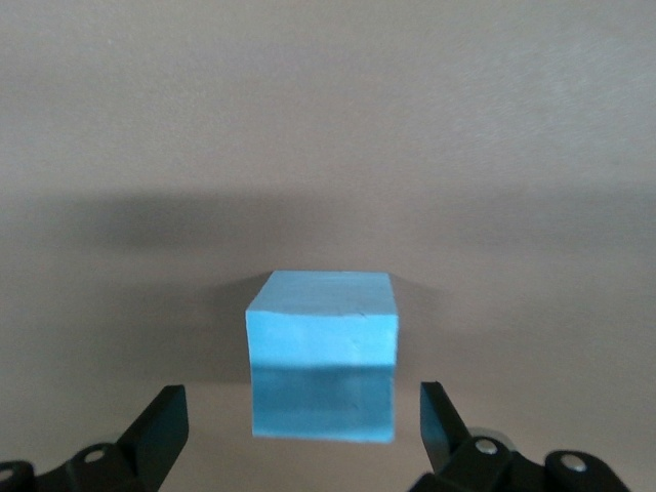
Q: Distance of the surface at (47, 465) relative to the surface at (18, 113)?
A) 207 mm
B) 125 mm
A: A) 207 mm
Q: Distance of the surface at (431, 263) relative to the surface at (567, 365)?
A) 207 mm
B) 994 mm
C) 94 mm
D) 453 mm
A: C) 94 mm
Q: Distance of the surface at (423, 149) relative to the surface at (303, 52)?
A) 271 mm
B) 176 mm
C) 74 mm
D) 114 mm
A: C) 74 mm
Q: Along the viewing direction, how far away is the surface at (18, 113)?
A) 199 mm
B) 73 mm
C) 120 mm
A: A) 199 mm
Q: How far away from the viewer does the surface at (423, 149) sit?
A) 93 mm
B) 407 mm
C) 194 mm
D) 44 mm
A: C) 194 mm
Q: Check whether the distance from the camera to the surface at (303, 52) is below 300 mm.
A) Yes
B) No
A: A) Yes
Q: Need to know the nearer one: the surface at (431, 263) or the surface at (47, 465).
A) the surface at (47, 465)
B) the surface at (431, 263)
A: B) the surface at (431, 263)
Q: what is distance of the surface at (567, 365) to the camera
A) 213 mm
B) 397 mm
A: A) 213 mm
